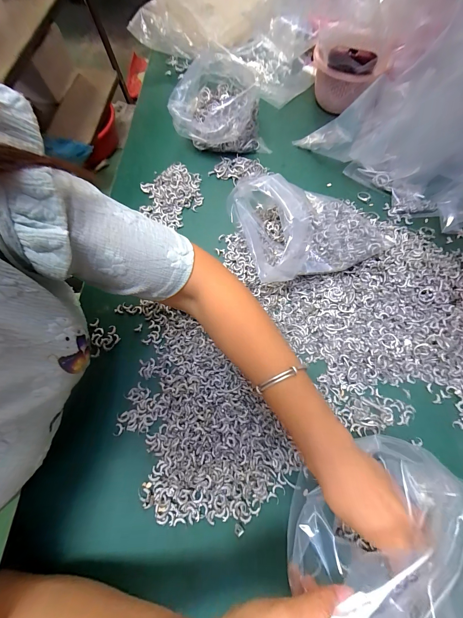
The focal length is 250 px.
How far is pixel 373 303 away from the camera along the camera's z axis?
36.9 cm

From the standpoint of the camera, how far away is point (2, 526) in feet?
0.943

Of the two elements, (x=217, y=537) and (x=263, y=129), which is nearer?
(x=217, y=537)

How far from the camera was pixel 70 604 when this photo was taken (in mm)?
232

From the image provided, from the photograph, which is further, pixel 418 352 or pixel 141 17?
pixel 141 17

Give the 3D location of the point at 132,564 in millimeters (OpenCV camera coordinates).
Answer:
(-108, 278, 290)

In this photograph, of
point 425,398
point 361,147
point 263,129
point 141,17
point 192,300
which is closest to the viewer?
point 192,300

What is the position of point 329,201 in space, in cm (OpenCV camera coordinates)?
(15.4, -17.0, 38.7)

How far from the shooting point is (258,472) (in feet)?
1.037

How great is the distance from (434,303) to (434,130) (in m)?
0.279

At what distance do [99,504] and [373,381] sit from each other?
0.380 m

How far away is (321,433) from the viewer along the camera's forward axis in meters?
0.236

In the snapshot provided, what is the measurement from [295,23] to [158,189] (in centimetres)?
39.6

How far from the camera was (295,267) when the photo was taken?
1.091ft

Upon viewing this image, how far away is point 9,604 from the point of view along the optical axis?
0.769ft

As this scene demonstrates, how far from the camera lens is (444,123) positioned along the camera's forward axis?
1.243ft

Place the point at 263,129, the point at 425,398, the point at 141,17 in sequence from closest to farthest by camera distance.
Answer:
the point at 425,398 < the point at 263,129 < the point at 141,17

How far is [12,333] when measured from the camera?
189 mm

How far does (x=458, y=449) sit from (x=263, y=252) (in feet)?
1.204

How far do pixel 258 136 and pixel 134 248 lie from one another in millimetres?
427

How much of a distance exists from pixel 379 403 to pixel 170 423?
0.916 feet

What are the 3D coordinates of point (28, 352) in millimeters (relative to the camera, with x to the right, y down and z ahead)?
(-160, 34, 204)

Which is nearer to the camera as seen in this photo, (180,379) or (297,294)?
(180,379)
